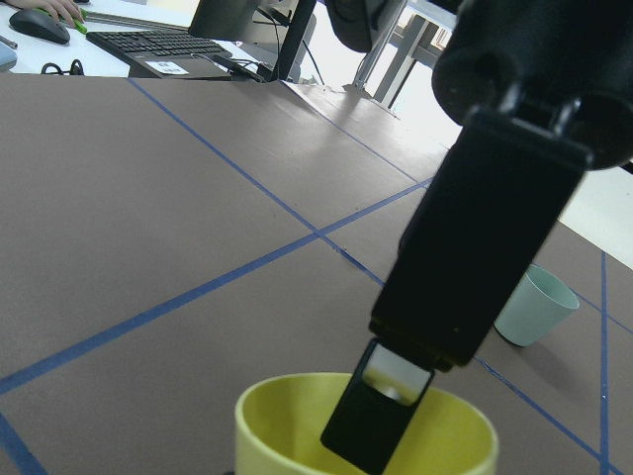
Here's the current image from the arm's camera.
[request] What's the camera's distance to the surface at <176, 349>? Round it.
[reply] It's roughly 36 centimetres from the lens.
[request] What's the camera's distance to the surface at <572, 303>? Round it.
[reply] It's roughly 58 centimetres from the lens.
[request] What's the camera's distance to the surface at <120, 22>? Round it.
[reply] It's roughly 118 centimetres from the lens.
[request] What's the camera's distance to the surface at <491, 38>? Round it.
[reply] It's roughly 13 centimetres from the lens.
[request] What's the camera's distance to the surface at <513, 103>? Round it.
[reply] It's roughly 12 centimetres from the lens.
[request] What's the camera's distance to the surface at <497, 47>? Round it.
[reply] It's roughly 13 centimetres from the lens.
